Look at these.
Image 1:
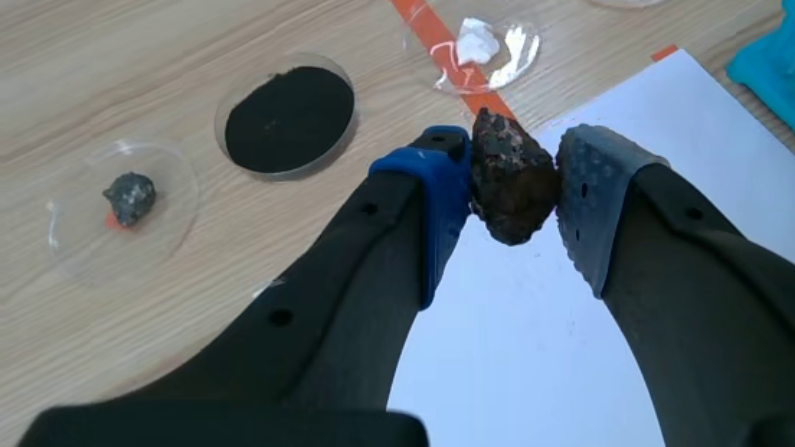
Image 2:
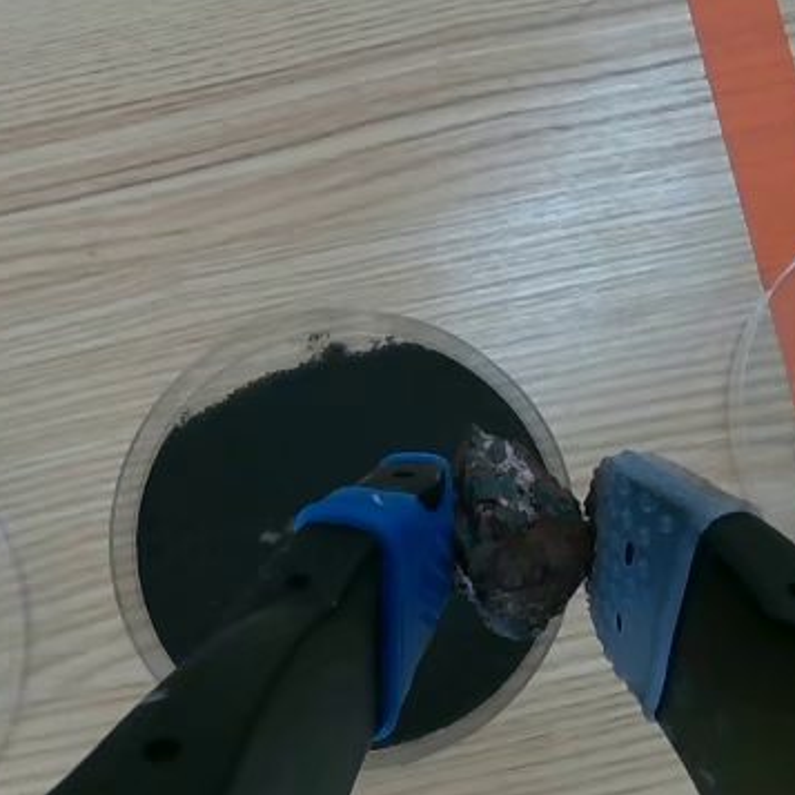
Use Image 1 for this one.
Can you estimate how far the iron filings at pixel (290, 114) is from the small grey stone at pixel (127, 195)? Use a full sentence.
The 3D distance between the small grey stone at pixel (127, 195) and the iron filings at pixel (290, 114) comes to 10.3 centimeters.
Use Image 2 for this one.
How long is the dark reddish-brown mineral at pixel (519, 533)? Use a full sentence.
From one end to the other, the dark reddish-brown mineral at pixel (519, 533) is roughly 3.3 centimeters.
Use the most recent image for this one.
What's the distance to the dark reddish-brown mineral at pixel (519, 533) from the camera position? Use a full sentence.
Measured from the camera, the dark reddish-brown mineral at pixel (519, 533) is 13.9 centimeters away.
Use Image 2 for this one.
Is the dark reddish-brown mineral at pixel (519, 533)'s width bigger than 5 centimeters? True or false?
False.
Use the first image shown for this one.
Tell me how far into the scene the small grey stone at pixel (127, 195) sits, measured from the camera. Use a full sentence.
From the lens, the small grey stone at pixel (127, 195) is about 32.3 centimeters away.
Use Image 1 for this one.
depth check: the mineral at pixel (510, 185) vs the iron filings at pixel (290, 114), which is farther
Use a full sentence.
Between the iron filings at pixel (290, 114) and the mineral at pixel (510, 185), the one that lies farther from the camera is the iron filings.
